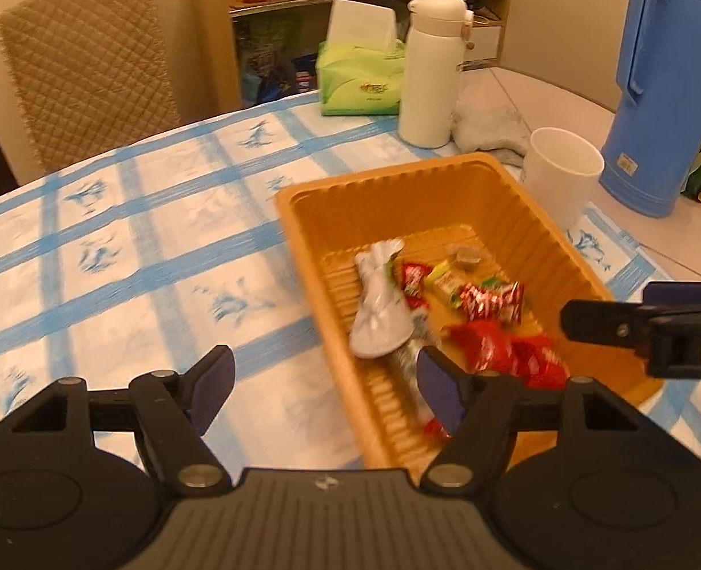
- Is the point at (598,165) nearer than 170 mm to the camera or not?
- no
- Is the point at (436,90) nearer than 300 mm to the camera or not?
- no
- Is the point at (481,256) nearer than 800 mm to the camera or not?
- yes
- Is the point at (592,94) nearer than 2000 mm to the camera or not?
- yes
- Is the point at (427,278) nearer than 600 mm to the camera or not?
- yes
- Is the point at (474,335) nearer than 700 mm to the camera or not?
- yes
